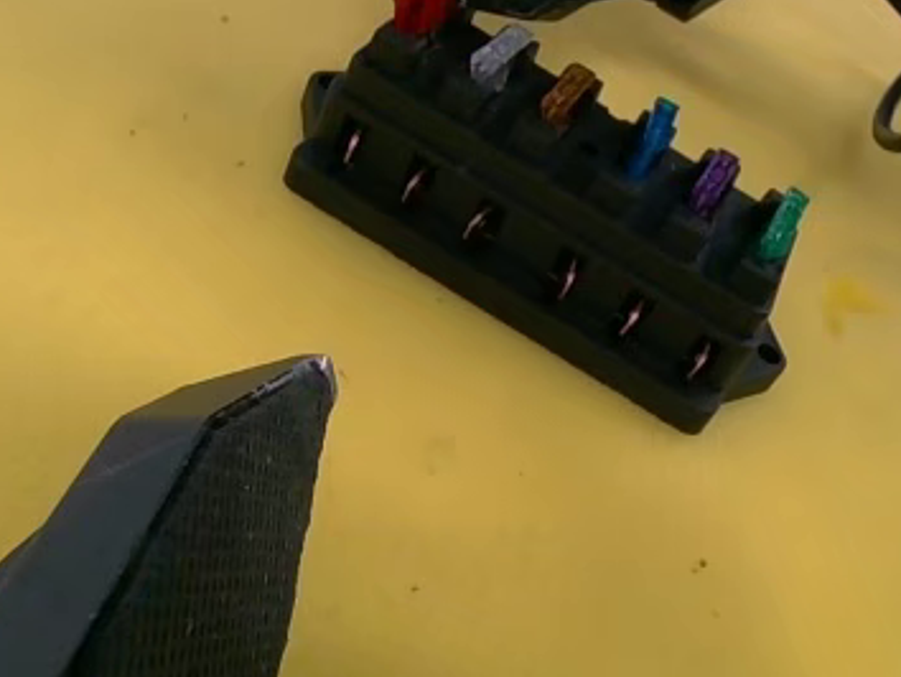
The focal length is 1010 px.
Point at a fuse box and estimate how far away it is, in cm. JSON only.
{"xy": [538, 240], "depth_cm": 18.7}
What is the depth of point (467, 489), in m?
0.17
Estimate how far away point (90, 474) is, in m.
0.07
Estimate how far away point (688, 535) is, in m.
0.18
